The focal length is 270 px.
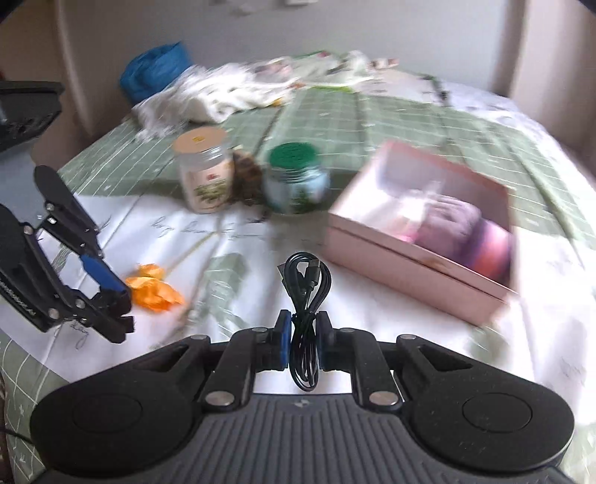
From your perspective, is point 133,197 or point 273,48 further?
point 273,48

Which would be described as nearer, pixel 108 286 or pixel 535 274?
pixel 108 286

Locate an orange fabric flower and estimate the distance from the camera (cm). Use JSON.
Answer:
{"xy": [155, 289], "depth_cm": 25.4}

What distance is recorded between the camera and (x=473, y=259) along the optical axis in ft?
0.778

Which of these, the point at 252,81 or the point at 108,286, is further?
the point at 252,81

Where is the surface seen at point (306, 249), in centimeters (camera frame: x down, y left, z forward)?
(-0.2, -0.5, 31.8)

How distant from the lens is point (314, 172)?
0.318 metres

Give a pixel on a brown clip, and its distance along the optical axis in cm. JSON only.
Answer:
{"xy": [246, 175], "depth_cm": 37.0}

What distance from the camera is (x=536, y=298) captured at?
245mm

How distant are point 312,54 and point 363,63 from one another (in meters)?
0.563

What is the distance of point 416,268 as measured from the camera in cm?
24.2

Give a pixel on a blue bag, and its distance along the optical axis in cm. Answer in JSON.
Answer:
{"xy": [157, 71], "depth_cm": 100.8}

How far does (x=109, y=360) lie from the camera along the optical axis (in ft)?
0.713

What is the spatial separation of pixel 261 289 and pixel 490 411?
25.7 centimetres

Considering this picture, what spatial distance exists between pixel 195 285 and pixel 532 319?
38.8cm

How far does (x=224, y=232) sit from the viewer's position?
33.9cm

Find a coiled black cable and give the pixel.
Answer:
(306,290)

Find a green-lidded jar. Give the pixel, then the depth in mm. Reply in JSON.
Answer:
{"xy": [294, 175], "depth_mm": 311}

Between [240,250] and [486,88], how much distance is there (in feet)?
5.073

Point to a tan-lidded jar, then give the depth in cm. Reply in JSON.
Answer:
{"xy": [203, 171], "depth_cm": 31.8}

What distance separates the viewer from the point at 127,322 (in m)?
0.159

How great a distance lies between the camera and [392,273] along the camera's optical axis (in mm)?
263

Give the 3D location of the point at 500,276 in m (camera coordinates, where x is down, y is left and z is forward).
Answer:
(0.025, -0.196, 0.222)
